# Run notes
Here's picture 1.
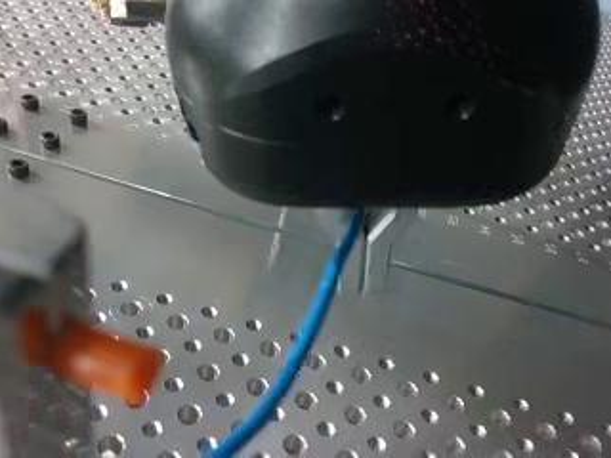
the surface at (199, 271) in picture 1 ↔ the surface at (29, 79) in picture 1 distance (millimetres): 196
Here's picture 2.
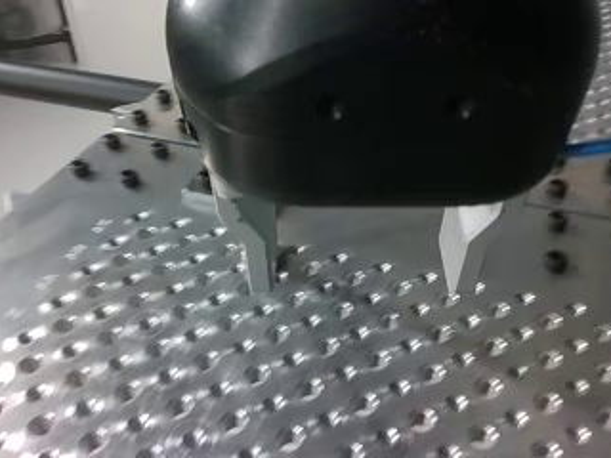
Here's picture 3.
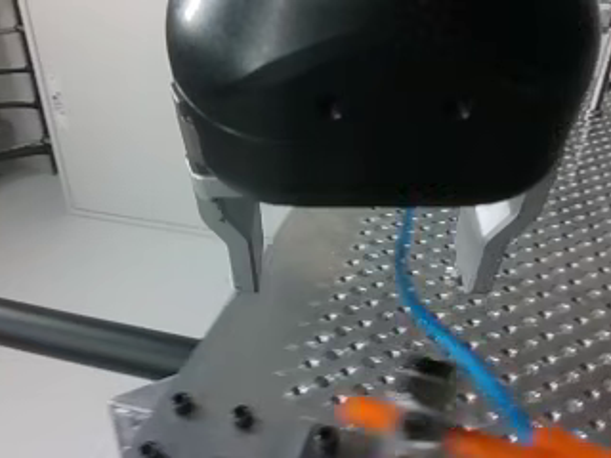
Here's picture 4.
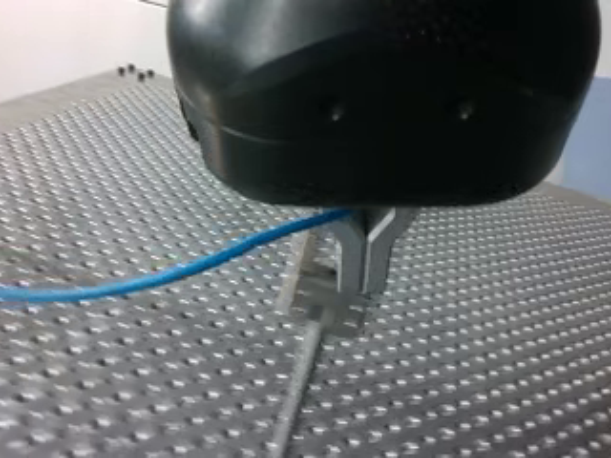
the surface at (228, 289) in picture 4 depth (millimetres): 407
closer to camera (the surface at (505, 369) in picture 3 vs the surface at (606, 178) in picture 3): surface at (505, 369) in picture 3
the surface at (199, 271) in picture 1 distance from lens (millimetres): 268
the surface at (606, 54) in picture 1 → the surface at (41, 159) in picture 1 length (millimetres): 649
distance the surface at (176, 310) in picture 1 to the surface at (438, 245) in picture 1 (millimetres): 152
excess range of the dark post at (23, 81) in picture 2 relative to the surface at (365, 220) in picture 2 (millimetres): 203
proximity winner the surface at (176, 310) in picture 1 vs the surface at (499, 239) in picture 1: surface at (176, 310) in picture 1
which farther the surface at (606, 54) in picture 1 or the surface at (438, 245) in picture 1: surface at (606, 54) in picture 1
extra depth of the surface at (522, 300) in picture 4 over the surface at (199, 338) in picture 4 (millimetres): 134
